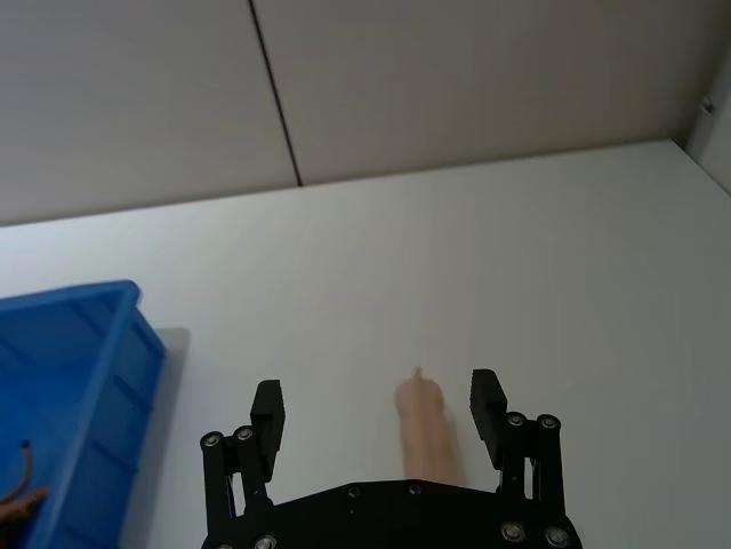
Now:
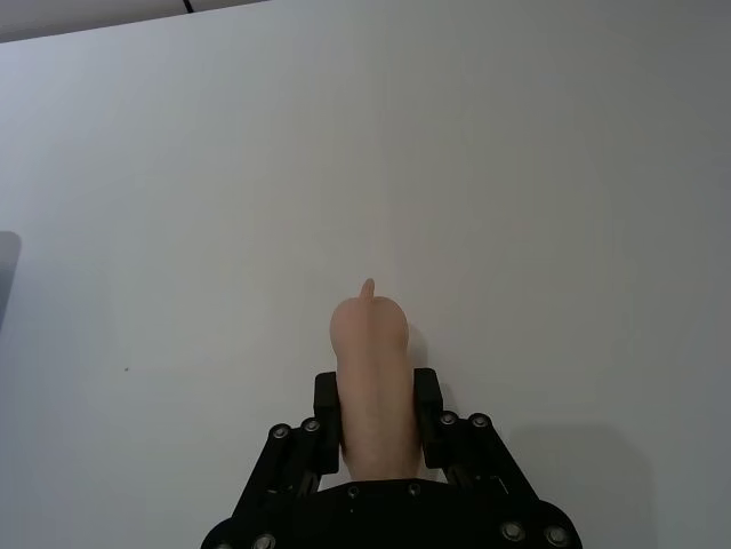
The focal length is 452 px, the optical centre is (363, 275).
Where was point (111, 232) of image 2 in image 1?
[252, 332]
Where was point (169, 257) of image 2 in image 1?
[292, 350]
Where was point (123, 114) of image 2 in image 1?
[258, 254]
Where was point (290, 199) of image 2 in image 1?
[374, 315]
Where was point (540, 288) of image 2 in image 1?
[546, 379]
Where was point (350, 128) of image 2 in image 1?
[413, 269]
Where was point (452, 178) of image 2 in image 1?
[484, 305]
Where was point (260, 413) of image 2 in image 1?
[357, 453]
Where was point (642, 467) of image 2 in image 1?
[617, 498]
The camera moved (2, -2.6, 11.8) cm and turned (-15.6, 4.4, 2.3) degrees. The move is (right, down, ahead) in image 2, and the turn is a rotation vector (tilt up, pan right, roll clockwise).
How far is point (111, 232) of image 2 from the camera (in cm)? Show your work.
Same point in image 1: (252, 332)
Lens distortion: small
With the camera's turn undone = (252, 332) rotated by (15.6, -4.4, -2.3) degrees = (214, 213)
Parallax in x = 214 - 111 = 103 px
Pixels from centre = 214 - 363 = -149 px
Depth = (focal length * move right - pixels from centre * move ahead) / parallax = (452 * 2 - (-149) * 11.8) / 103 = (904 - (-1758.2)) / 103 = 2662.2 / 103 = 25.8 cm
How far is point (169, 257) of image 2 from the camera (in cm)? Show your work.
Same point in image 1: (292, 350)
Lens distortion: small
With the camera's turn undone = (292, 350) rotated by (15.6, -4.4, -2.3) degrees = (257, 230)
Parallax in x = 257 - 169 = 88 px
Pixels from centre = 257 - 363 = -106 px
Depth = (focal length * move right - pixels from centre * move ahead) / parallax = (452 * 2 - (-106) * 11.8) / 88 = (904 - (-1250.8)) / 88 = 2154.8 / 88 = 24.5 cm
